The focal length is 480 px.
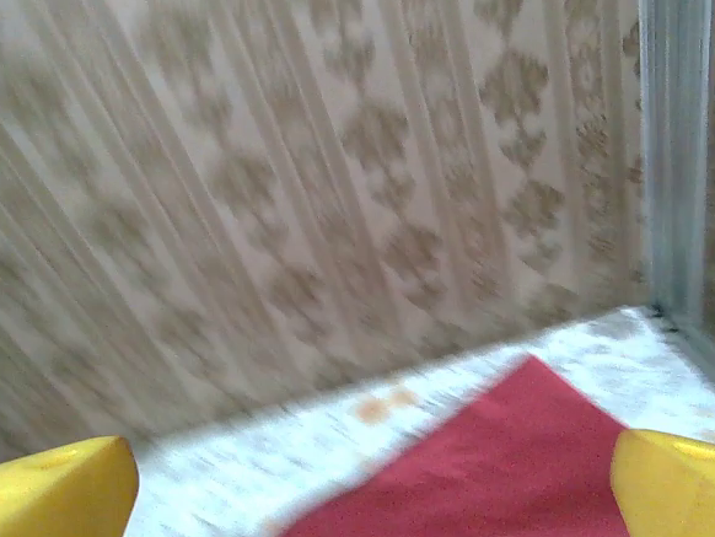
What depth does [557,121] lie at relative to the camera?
1.566ft

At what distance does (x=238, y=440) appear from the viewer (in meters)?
0.60

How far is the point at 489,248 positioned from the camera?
0.54 m

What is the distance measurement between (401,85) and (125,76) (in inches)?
9.84

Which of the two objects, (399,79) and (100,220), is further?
(100,220)

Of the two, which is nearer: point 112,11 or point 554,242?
point 112,11

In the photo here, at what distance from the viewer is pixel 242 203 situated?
0.50 metres

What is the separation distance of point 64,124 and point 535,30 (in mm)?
444

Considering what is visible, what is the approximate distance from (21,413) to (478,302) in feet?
1.92

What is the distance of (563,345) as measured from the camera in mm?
560

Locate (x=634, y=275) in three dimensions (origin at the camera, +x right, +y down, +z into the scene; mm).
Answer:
(338, 9, 572)

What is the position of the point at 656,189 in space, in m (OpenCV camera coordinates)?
(0.322, -0.085, 0.506)

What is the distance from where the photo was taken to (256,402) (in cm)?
62.1

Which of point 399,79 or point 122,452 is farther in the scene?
point 399,79

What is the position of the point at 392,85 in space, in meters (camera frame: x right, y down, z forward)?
(0.033, -0.172, 0.452)

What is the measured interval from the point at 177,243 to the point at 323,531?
327 mm

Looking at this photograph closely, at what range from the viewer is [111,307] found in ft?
1.78

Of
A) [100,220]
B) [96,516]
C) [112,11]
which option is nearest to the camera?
[96,516]

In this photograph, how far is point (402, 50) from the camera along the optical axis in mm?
438

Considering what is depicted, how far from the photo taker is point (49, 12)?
1.339 ft

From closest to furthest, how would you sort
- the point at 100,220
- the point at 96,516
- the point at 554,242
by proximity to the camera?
the point at 96,516 < the point at 100,220 < the point at 554,242

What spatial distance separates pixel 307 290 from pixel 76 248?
0.25m

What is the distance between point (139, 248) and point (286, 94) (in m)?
0.23
